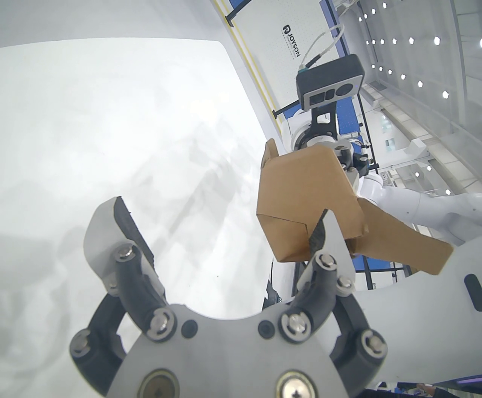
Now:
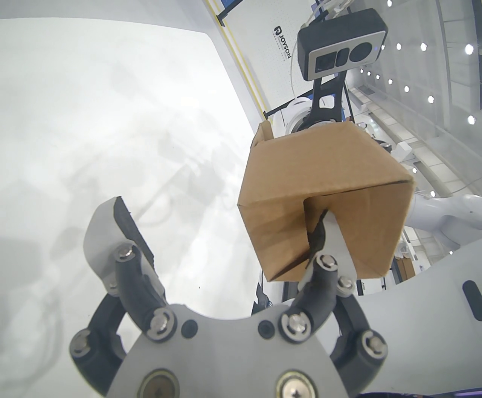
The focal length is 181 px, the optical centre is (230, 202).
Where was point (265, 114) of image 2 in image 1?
[274, 112]
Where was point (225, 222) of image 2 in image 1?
[240, 219]
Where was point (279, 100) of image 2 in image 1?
[288, 99]
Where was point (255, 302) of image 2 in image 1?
[265, 297]
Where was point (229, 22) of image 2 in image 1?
[238, 22]
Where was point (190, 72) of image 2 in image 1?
[207, 81]
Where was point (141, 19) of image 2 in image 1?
[154, 24]
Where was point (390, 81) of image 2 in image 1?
[402, 76]
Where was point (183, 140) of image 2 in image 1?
[203, 144]
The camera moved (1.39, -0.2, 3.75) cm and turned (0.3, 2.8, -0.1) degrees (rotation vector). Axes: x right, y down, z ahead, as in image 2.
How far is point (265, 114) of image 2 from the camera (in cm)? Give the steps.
Match in image 1: (274, 112)
Lens distortion: small
Corrected for the turn = (274, 112) rotated by (-0.3, -2.8, 0.1) degrees = (265, 114)
Parallax in x = 265 - 265 = 0 px, too small to triangulate
Estimated depth ≈ 292.6 cm
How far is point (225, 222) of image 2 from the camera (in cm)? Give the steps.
Match in image 1: (240, 219)
Lens distortion: small
Corrected for the turn = (240, 219) rotated by (-0.3, -2.8, 0.1) degrees = (231, 220)
Parallax in x = 231 - 225 = 6 px, too small to triangulate
Estimated depth ≈ 40.4 cm
